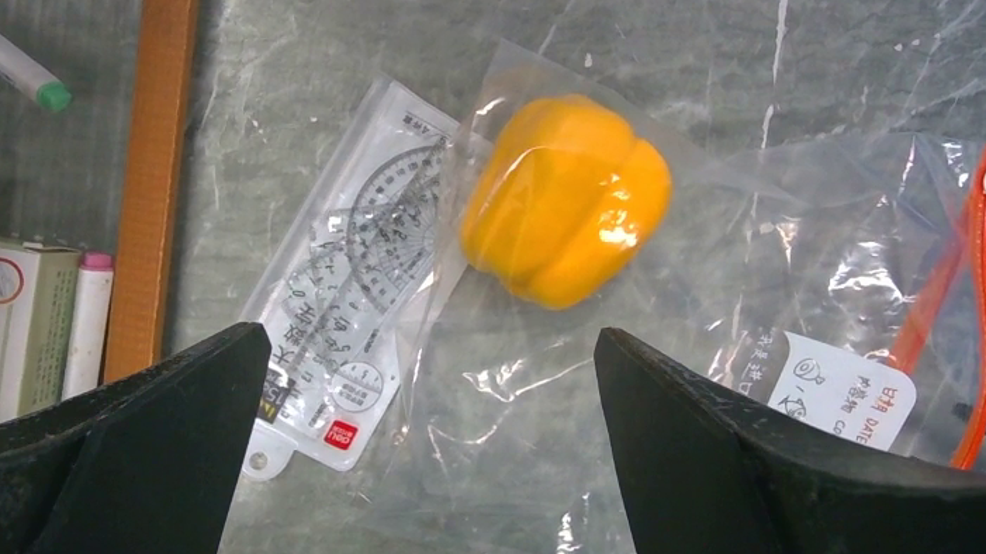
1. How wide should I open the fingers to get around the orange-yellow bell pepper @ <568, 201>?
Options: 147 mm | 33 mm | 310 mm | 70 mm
70 mm
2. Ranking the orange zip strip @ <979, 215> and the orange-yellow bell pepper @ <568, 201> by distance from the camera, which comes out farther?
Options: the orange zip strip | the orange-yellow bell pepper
the orange zip strip
